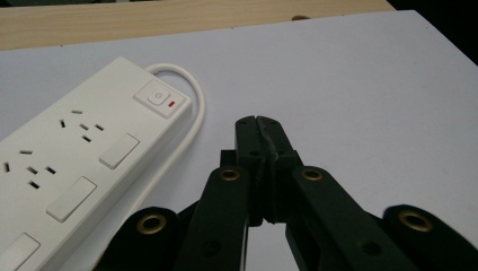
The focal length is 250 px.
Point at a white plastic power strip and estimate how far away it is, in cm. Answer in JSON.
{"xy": [74, 156], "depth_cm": 17.8}
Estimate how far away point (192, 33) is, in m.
0.308
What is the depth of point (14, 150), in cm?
17.2
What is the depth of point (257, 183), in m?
0.086
